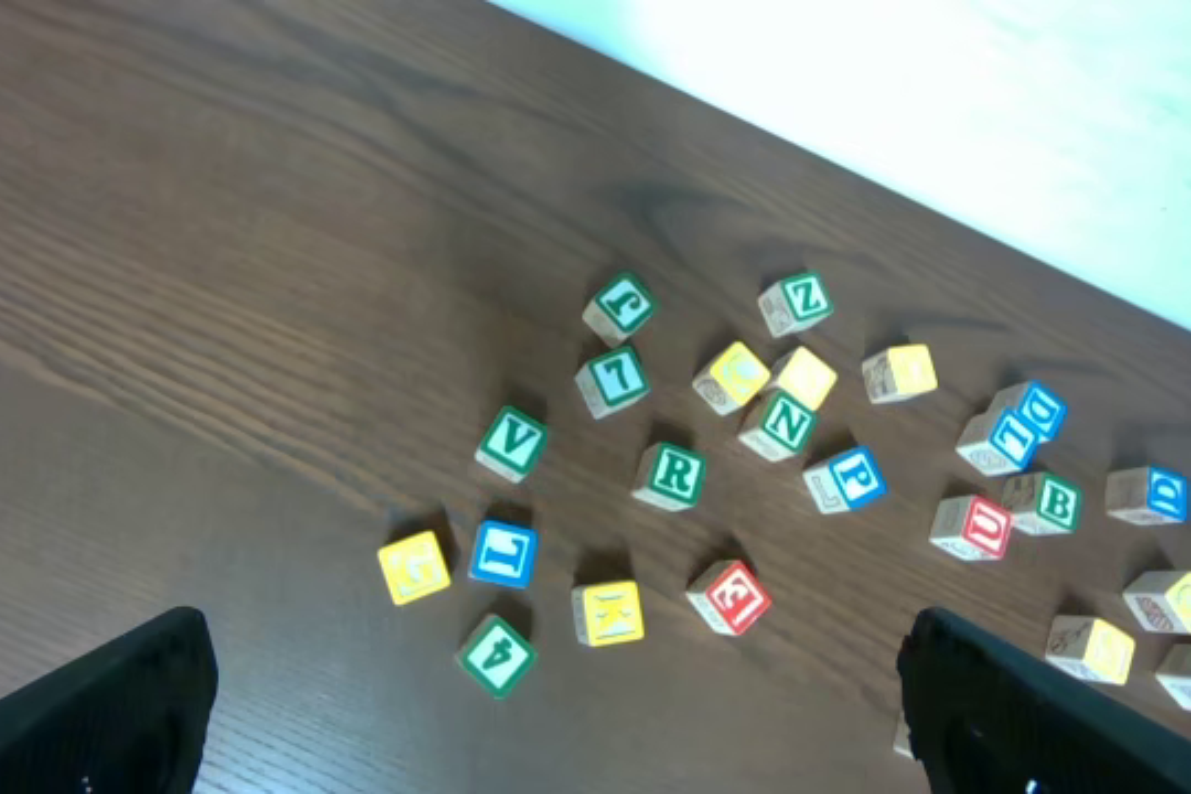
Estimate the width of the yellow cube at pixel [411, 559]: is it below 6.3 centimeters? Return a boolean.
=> true
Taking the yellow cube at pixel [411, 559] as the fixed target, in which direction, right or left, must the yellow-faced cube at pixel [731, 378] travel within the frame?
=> left
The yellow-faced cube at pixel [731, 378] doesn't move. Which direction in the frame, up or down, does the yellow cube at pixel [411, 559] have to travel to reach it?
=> up
